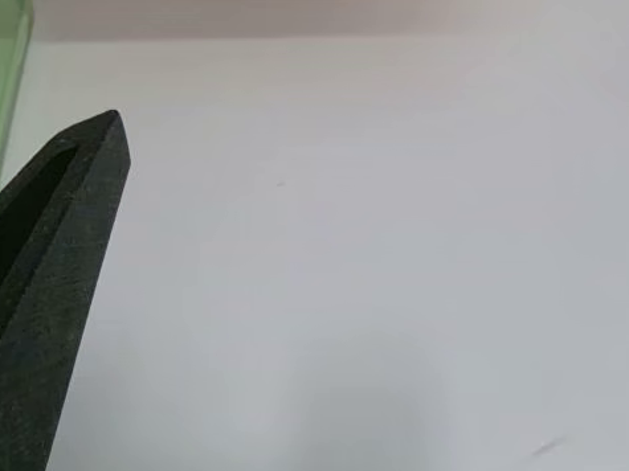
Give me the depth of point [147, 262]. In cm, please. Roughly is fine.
Approx. 34 cm.
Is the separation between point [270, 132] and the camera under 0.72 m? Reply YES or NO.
YES.
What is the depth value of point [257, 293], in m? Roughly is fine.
Approx. 0.33 m.
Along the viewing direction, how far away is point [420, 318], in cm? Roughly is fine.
Approx. 33 cm.
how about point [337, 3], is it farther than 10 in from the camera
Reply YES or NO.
YES.
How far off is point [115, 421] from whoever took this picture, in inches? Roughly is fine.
Approx. 12 in.
